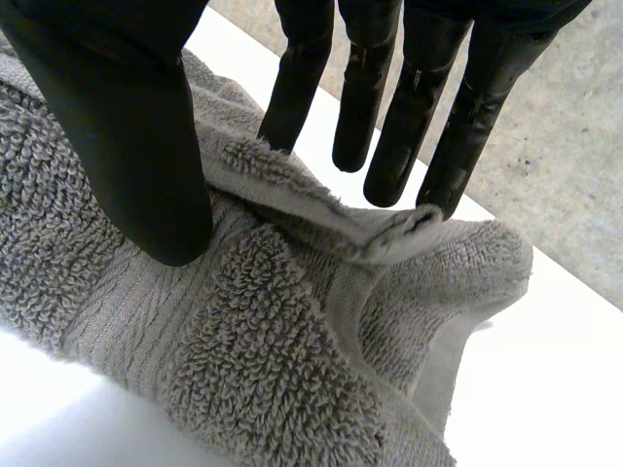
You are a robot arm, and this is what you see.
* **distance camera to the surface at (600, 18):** 42 centimeters
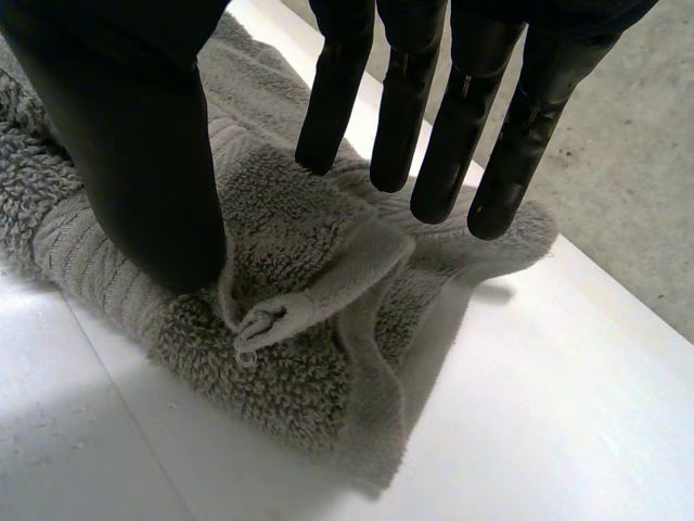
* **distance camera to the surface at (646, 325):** 43 centimeters
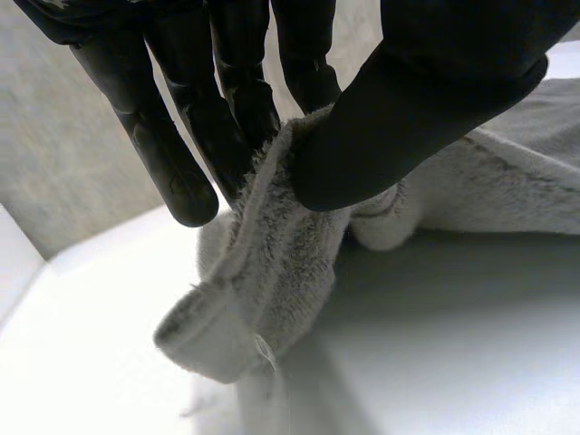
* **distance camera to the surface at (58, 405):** 31 centimeters
